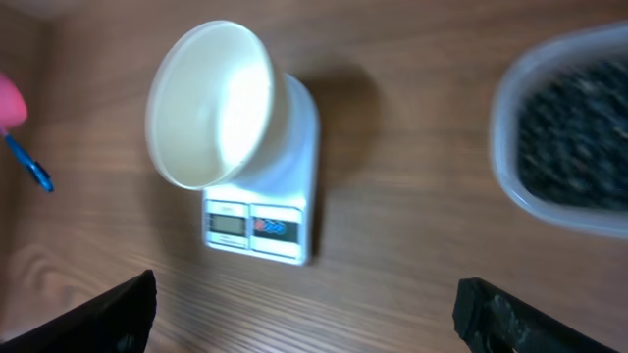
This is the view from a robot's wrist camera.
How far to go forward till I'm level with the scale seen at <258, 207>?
around 24.6 centimetres
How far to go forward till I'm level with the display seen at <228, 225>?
around 25.9 centimetres
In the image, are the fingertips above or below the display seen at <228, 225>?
below
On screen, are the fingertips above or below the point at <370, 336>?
above
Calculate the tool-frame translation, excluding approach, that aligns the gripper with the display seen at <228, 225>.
left: 10.3 centimetres, down: 14.6 centimetres
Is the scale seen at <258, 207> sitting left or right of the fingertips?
left
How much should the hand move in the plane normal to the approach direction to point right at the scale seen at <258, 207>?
left: 6.2 centimetres, down: 11.4 centimetres
